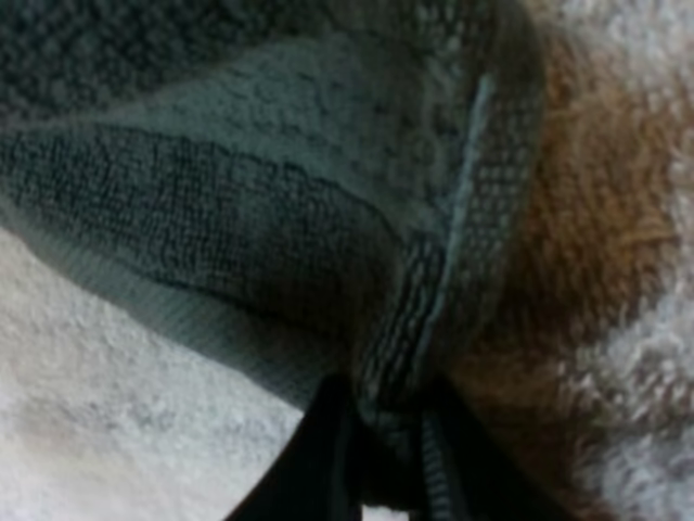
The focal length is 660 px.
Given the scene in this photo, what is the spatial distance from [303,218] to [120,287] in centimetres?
5.4

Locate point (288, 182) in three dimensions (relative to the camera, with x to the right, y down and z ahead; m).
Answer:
(-0.013, -0.017, 0.128)

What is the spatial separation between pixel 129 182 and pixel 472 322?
8.4 centimetres

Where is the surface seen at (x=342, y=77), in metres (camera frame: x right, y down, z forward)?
(-0.002, -0.034, 0.117)

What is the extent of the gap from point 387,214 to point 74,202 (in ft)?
0.261

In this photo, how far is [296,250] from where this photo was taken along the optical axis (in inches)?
5.18

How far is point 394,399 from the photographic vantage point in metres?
0.113

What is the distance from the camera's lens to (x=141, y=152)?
14.5cm

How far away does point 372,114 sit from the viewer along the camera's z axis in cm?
11.6

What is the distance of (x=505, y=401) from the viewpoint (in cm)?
12.0

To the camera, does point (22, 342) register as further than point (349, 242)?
Yes

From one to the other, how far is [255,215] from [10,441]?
13.7cm

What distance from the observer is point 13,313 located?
182 mm

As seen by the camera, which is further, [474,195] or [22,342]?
[22,342]

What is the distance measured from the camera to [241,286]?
138 millimetres

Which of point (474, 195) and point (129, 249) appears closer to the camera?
point (474, 195)

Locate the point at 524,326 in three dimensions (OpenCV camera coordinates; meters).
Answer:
(0.030, 0.010, 0.116)

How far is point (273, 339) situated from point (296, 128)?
0.143ft

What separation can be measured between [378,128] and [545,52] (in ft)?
0.100

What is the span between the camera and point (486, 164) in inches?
4.16

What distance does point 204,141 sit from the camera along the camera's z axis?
0.450 feet
